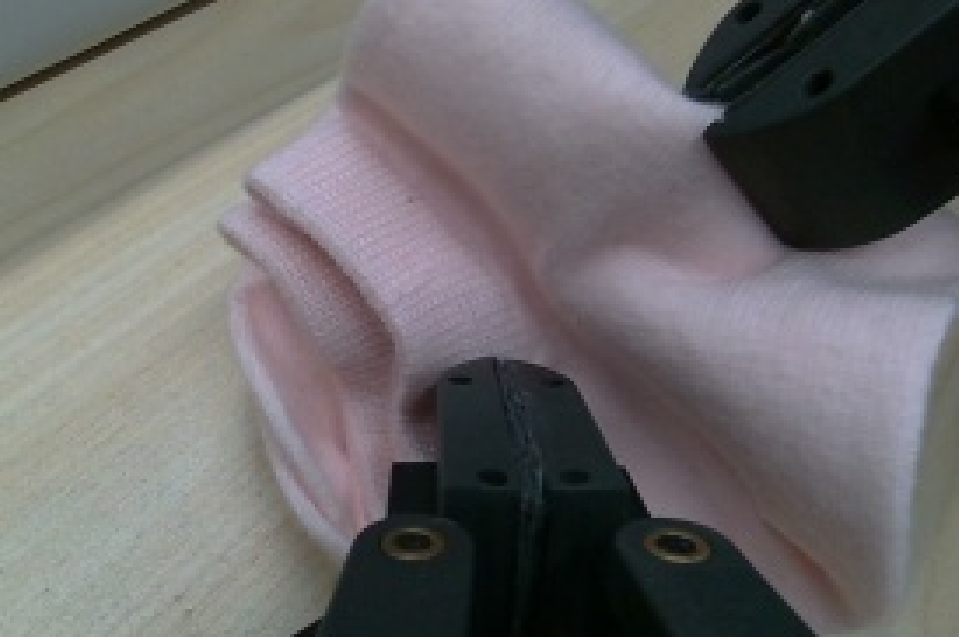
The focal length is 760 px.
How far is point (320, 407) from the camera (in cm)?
10.6
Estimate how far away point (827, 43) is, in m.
0.074
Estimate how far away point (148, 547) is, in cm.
10.9
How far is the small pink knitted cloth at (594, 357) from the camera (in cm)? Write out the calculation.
Real size ≈ 7.9 cm
Edge pixels: (263, 162), (908, 542)
Size in the image = √((908 − 263)² + (542 − 162)²) = 749 px
Distance from the camera = focal length × real size ÷ size in the image = 760 × 7.9 ÷ 749 = 8.0 cm
